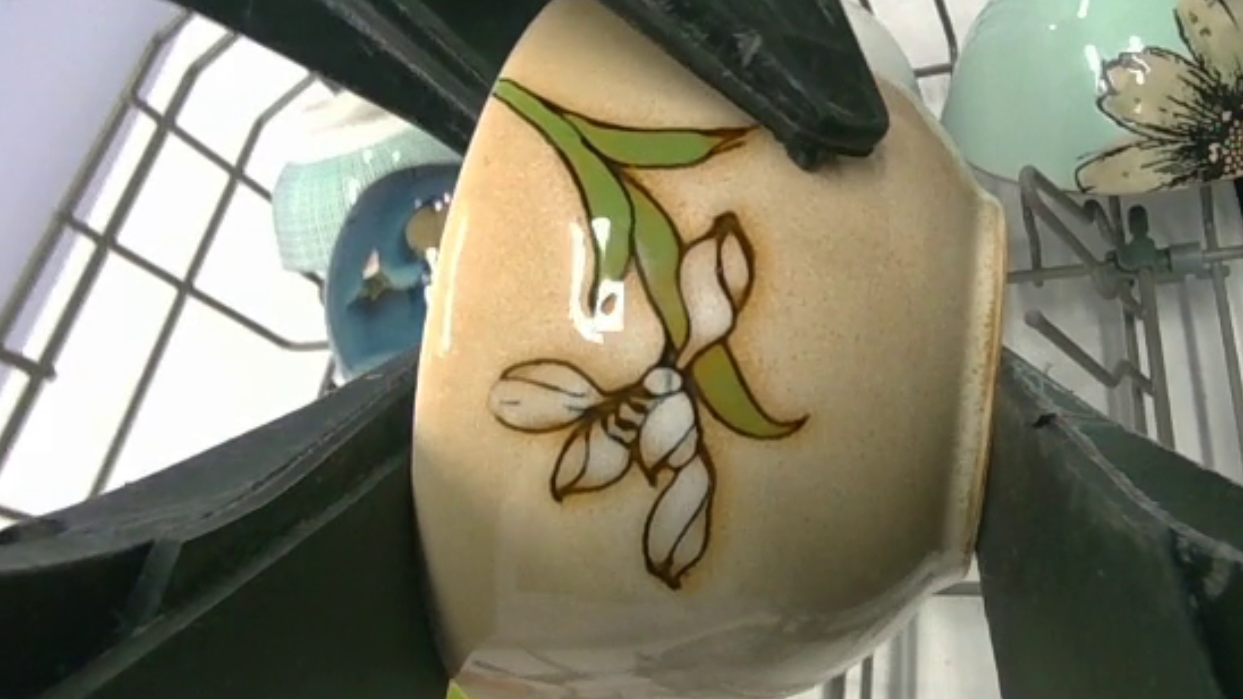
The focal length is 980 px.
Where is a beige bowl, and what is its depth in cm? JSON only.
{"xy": [702, 432], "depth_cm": 10.8}
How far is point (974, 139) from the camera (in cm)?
31.5
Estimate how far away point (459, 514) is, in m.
0.11
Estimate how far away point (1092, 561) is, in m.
0.09
